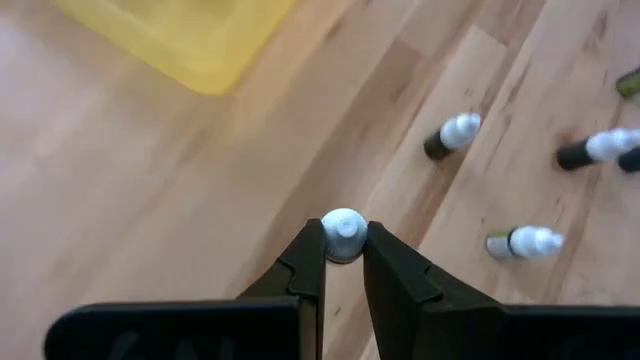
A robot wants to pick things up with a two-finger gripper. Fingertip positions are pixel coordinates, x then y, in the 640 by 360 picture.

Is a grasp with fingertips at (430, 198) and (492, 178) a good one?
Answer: No

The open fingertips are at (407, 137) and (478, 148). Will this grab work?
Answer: Yes

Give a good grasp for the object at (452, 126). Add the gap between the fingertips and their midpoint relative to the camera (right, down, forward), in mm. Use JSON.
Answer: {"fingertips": [[425, 119], [461, 166]], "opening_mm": 38, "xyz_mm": [79, -26, 210]}

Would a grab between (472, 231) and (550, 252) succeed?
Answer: Yes

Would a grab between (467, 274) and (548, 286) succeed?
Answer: No

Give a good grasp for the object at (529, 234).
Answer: [[506, 290], [518, 201]]

